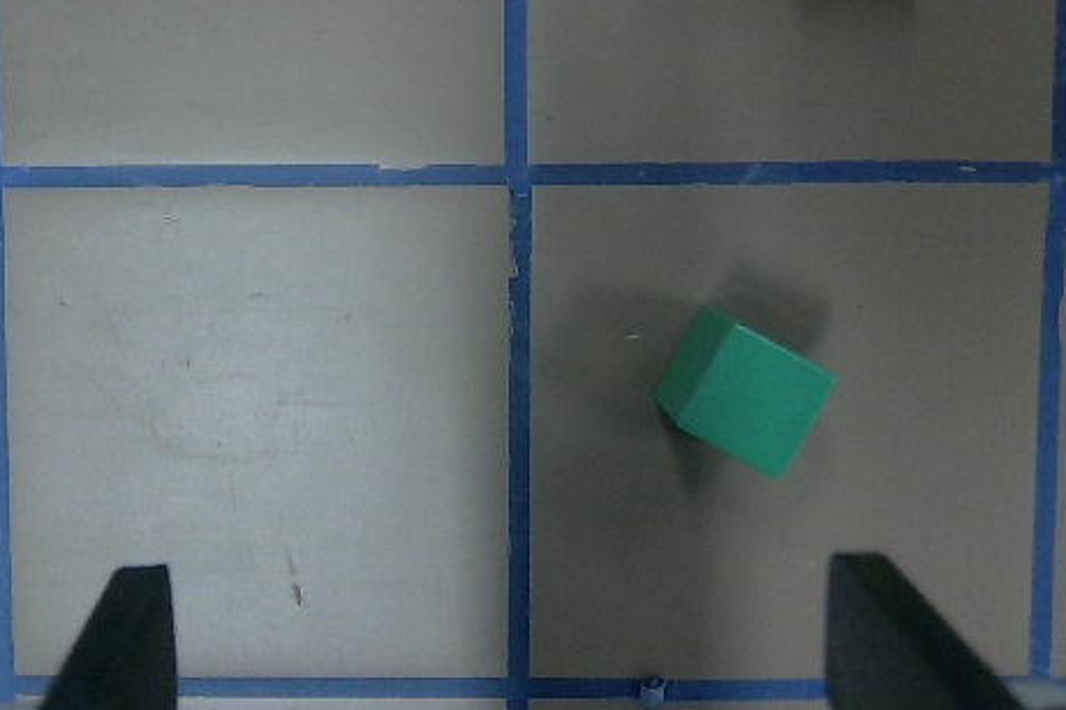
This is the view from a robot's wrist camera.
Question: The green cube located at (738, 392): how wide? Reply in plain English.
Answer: From the image, the width of the green cube located at (738, 392) is estimated at 63 mm.

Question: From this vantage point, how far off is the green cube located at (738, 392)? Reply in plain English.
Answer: The green cube located at (738, 392) appears at a camera distance of 435 mm.

